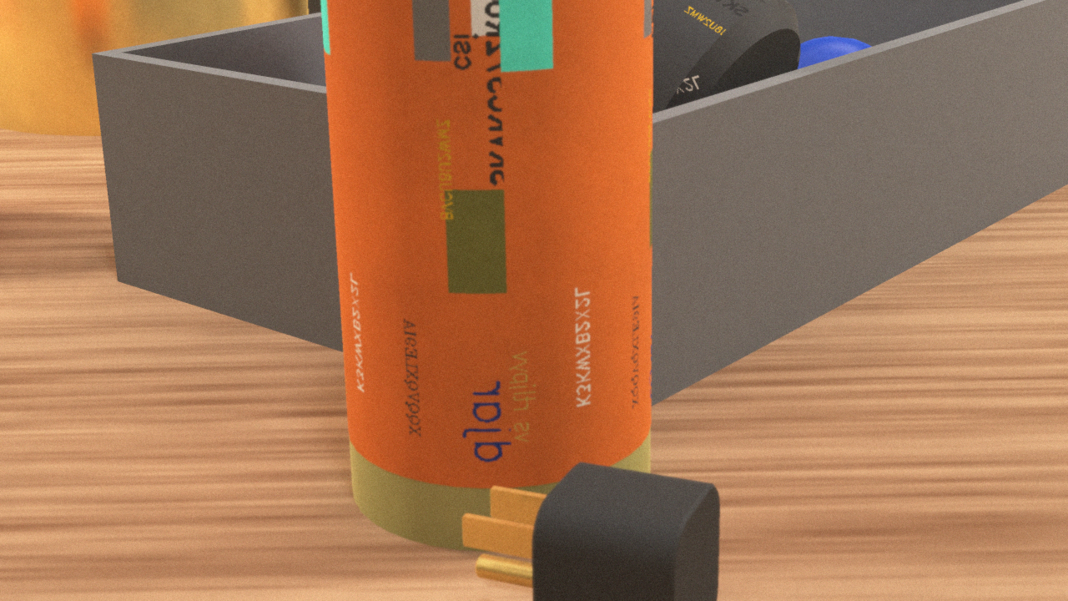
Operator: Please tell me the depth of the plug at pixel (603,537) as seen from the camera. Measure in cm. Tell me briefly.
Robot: Somewhere near 28.0 centimeters.
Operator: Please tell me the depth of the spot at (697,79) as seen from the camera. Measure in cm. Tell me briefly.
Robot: Somewhere near 44.1 centimeters.
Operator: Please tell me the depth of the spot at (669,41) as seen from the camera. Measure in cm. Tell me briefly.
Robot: Somewhere near 44.3 centimeters.
